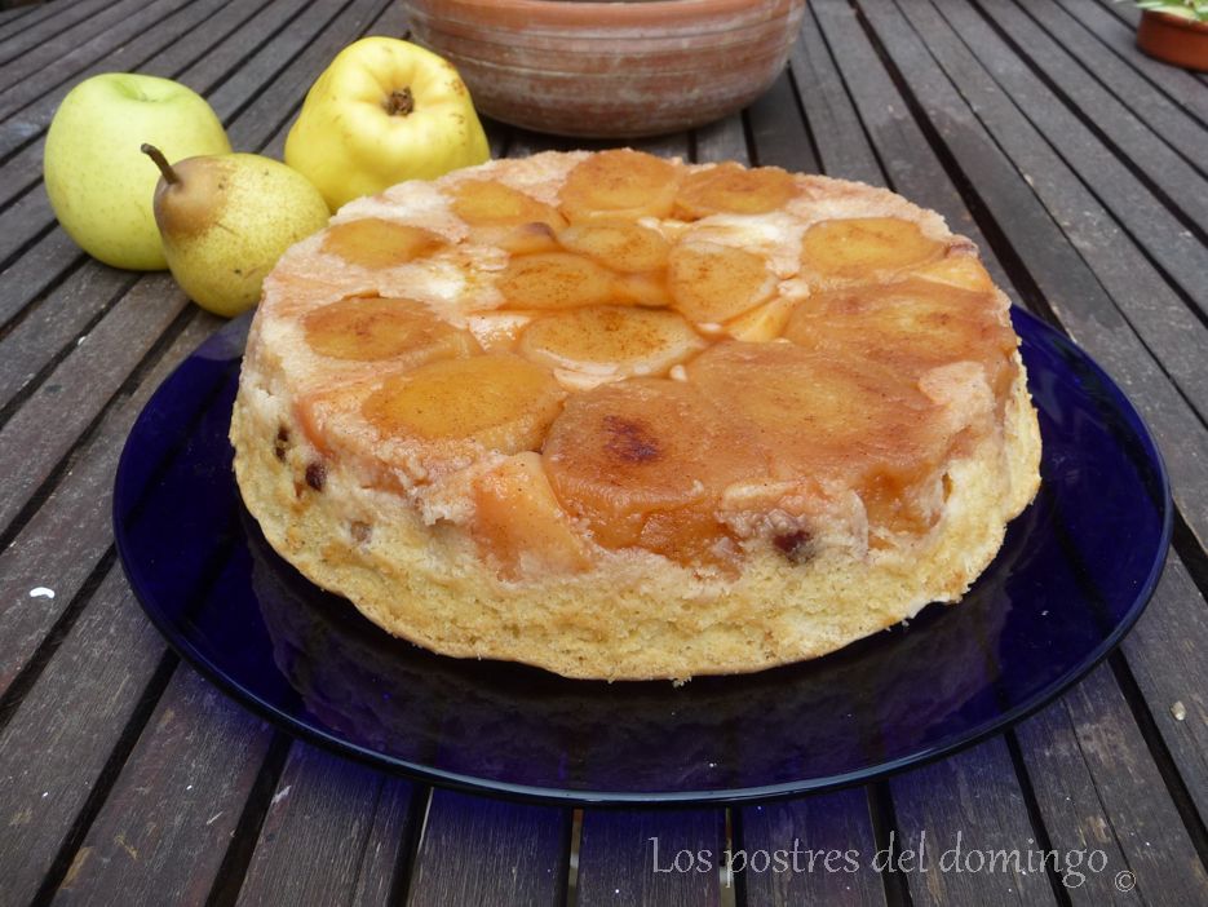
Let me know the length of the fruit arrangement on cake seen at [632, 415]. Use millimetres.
around 234 millimetres

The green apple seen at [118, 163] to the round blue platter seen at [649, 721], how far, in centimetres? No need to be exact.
It comes to 36 centimetres.

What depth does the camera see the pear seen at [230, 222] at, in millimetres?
Roughly 556 millimetres.

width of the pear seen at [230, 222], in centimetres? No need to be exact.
Around 6 centimetres across.

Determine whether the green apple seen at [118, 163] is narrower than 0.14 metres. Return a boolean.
true

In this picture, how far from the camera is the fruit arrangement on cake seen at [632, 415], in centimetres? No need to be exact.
Approximately 40 centimetres.

